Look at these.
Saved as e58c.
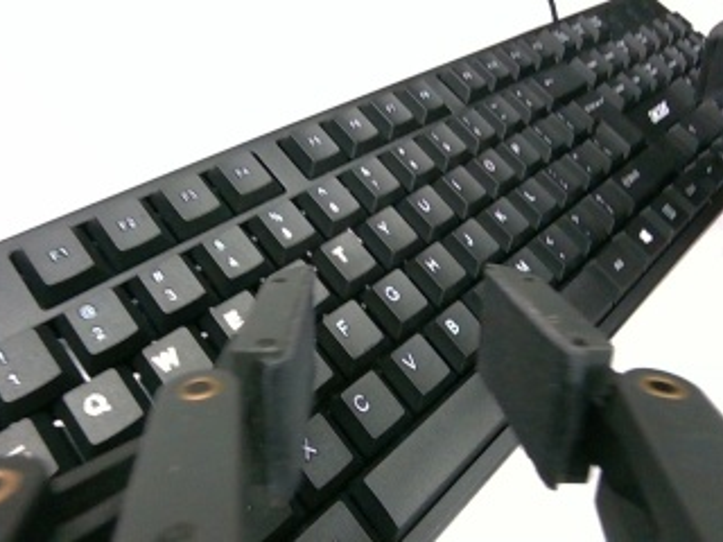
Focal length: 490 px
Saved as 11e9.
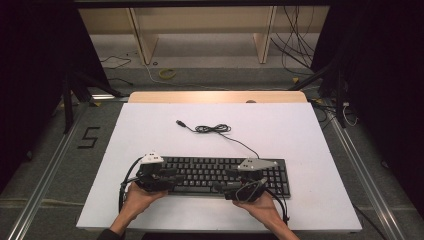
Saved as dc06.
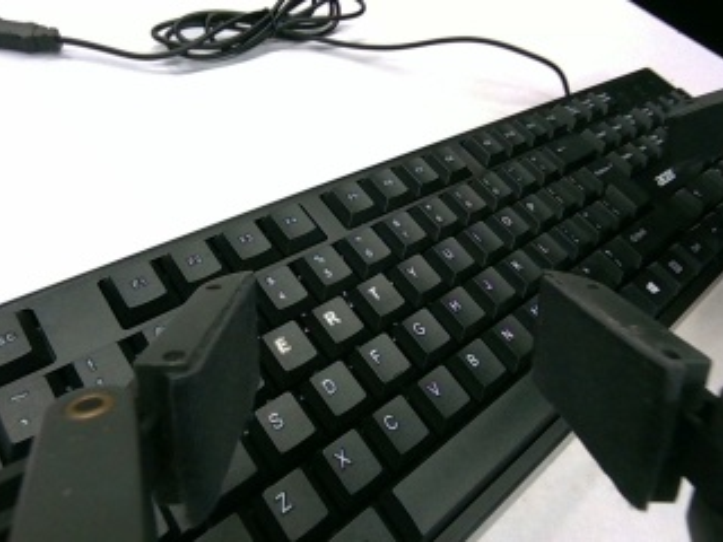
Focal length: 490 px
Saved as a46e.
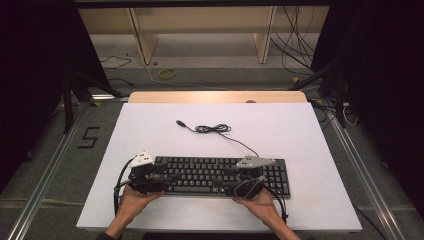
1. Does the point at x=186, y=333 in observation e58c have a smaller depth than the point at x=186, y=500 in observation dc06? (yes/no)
no
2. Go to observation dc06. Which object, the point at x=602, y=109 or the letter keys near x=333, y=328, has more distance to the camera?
point at x=602, y=109
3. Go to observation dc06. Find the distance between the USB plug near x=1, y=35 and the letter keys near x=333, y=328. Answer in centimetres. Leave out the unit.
21
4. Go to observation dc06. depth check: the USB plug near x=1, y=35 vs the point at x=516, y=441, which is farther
USB plug near x=1, y=35
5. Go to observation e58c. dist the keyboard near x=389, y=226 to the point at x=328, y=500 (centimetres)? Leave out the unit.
8
